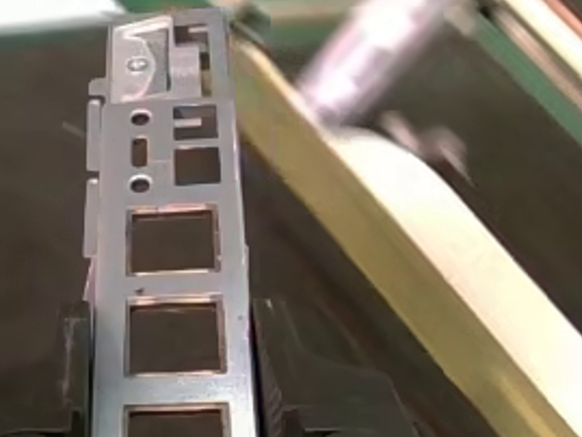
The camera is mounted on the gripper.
Identify the one closer to the camera: point (169, 295) or point (191, 53).
Point (169, 295).
For the log: distance between point (191, 53) and point (169, 295)?
6.5 cm.
Tell me the distance from the viewpoint to point (130, 143).
18.4 cm.
how far away is point (178, 236) from the camera in this shot
17.0 cm.
is point (236, 414) more distant from the lens than point (70, 81)
Answer yes or no.
No.
How far from the camera would you say point (204, 409) is?
14.6 cm.
